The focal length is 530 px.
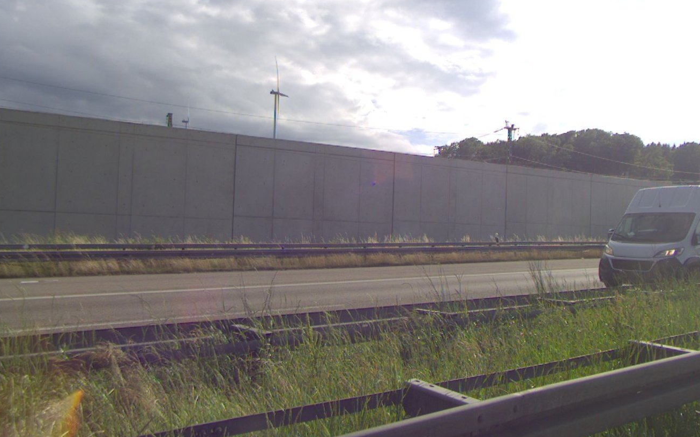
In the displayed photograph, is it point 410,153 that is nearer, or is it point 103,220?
point 103,220

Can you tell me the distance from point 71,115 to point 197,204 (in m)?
6.48

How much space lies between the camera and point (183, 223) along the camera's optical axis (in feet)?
79.4

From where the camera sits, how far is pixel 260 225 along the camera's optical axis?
1042 inches

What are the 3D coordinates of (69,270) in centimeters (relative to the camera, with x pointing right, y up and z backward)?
(-859, -152, -1574)

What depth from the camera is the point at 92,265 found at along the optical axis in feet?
53.1

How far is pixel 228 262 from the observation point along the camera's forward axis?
62.5 feet

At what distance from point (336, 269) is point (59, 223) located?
12028mm

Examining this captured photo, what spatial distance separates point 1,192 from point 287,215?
41.8 feet

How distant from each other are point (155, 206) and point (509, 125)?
56.0 meters

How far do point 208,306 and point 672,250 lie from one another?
39.3 ft

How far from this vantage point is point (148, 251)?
17.5 metres

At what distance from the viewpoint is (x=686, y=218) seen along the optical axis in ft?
52.6

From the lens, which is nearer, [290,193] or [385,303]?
[385,303]

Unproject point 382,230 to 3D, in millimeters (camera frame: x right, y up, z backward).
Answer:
(1900, -688, -31038)

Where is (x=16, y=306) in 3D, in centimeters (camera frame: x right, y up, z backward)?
(-601, -153, -922)

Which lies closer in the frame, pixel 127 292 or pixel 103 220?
pixel 127 292

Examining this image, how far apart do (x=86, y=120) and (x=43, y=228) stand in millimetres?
4684

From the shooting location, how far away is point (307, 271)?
56.2ft

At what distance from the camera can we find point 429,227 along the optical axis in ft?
109

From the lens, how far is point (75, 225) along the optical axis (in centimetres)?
2156

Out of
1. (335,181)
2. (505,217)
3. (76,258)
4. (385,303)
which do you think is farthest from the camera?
(505,217)

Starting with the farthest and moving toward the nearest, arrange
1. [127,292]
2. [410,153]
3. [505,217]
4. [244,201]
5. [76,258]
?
[505,217]
[410,153]
[244,201]
[76,258]
[127,292]
